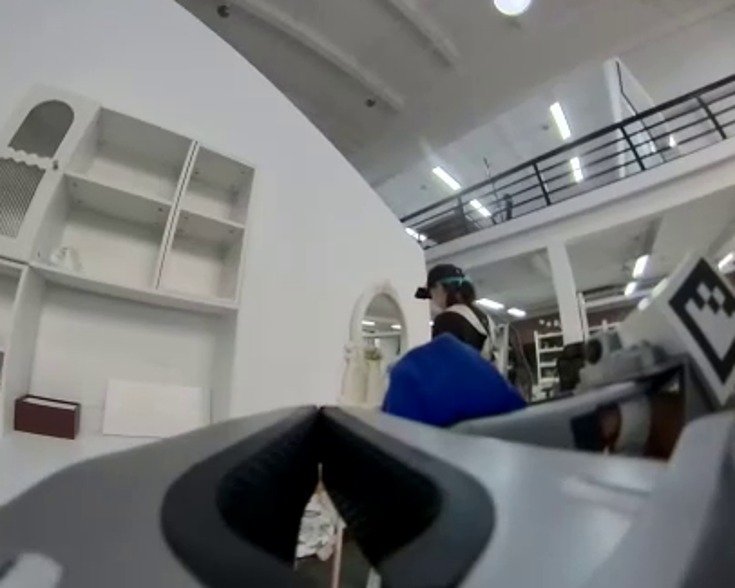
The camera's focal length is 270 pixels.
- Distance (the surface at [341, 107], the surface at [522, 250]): 423 cm
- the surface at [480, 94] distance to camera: 437 cm
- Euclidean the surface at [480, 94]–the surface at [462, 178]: 173 cm
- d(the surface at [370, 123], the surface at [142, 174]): 539 cm
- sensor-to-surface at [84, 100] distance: 49 cm
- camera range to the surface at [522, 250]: 354 cm
